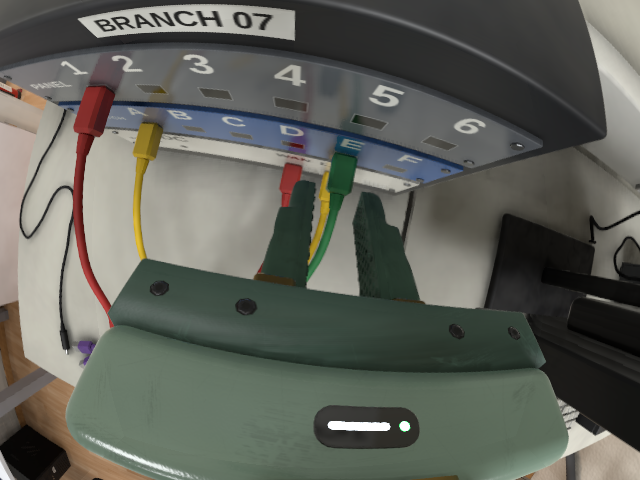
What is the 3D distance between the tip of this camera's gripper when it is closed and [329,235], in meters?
0.026

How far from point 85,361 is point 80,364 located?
0.046ft

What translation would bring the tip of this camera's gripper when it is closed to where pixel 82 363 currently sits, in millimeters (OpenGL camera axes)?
(-310, -177, -106)

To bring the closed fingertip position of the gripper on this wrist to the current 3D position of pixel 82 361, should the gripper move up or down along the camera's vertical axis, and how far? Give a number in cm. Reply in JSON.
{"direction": "down", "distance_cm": 17.5}

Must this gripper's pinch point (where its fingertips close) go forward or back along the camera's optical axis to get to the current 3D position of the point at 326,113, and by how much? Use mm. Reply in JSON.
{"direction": "back", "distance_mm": 41}

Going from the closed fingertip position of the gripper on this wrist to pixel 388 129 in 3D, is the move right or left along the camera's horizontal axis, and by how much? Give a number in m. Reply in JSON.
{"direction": "right", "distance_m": 0.021}

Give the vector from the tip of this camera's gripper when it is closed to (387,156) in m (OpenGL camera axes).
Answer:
(0.029, 0.026, 0.000)

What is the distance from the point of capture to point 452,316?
68 millimetres

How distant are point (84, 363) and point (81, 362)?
11 millimetres

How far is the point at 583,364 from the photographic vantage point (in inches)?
3.50

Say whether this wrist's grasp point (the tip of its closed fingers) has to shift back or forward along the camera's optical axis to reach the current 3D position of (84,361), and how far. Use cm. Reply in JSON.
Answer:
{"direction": "forward", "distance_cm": 10.6}

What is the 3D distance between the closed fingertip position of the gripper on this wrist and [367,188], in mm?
141

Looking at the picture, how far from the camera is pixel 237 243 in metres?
0.282

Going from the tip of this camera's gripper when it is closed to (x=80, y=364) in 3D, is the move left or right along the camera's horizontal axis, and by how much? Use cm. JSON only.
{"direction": "left", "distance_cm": 31.4}

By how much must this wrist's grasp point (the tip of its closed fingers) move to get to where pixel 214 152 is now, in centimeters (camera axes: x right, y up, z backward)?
(-9.8, 5.5, -7.7)

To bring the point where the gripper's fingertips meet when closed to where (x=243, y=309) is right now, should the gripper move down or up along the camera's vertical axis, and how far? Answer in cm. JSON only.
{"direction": "down", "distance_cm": 3.4}

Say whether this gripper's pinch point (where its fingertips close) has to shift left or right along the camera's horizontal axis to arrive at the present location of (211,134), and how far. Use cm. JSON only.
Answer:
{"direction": "left", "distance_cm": 7.8}

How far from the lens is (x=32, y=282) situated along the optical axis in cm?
26.0

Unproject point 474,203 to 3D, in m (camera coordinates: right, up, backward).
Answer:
(0.178, 0.042, -0.299)
